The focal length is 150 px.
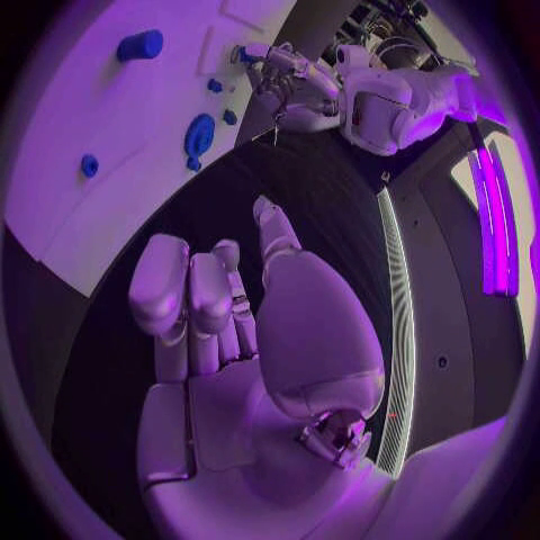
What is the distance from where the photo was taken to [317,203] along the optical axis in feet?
3.399

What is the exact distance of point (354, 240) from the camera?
116.0cm

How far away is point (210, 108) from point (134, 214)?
0.557 ft

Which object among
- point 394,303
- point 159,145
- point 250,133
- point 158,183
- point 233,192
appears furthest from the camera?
point 394,303

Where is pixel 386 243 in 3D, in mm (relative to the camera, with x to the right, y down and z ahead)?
(1563, -275, 1592)

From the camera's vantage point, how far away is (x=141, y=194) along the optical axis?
0.494ft

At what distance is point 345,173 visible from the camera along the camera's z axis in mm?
1579

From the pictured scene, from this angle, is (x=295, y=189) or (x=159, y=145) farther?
(x=295, y=189)

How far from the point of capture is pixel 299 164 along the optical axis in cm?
109.3

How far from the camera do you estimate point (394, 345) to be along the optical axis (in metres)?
1.027

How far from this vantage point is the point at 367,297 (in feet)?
3.364

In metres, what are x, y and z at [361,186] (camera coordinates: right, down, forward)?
(1.344, -0.947, 1.760)

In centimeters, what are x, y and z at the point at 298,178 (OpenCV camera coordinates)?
(23.7, -53.9, 102.0)

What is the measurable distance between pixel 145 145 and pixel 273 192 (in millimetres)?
791

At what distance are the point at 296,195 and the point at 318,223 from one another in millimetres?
214

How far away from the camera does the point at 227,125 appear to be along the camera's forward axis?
0.808ft

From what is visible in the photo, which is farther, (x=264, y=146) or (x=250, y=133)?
(x=264, y=146)

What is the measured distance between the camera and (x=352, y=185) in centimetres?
156.7

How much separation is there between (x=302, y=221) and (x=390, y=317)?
1.207 meters

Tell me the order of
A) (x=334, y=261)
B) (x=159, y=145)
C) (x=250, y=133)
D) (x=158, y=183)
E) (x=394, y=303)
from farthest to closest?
1. (x=394, y=303)
2. (x=334, y=261)
3. (x=250, y=133)
4. (x=158, y=183)
5. (x=159, y=145)

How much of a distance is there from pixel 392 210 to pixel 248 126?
2.430m

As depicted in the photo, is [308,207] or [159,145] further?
[308,207]

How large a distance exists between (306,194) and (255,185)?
1.339 feet
